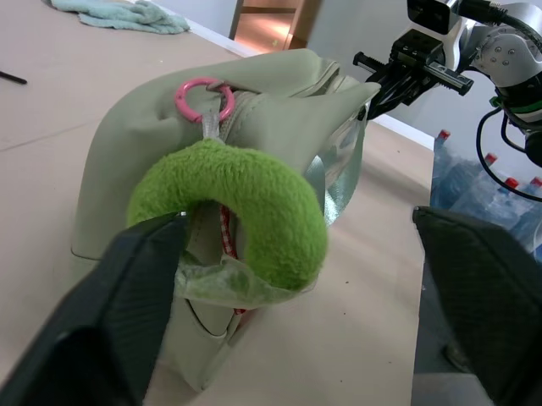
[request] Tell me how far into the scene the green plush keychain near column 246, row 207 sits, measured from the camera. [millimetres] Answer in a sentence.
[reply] From the lens, the green plush keychain near column 246, row 207 is about 89 millimetres away.
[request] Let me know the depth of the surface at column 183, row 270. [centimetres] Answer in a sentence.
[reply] In this image, the depth of the surface at column 183, row 270 is roughly 10.6 centimetres.
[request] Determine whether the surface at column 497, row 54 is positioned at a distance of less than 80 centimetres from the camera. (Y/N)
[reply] Y
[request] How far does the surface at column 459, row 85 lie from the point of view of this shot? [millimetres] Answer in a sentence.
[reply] From the viewpoint of this photo, the surface at column 459, row 85 is 295 millimetres away.
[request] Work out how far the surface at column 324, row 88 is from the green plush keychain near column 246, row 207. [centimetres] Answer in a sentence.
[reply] The straight-line distance between the surface at column 324, row 88 and the green plush keychain near column 246, row 207 is 12.9 centimetres.
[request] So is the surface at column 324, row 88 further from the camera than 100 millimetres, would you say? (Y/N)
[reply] Y
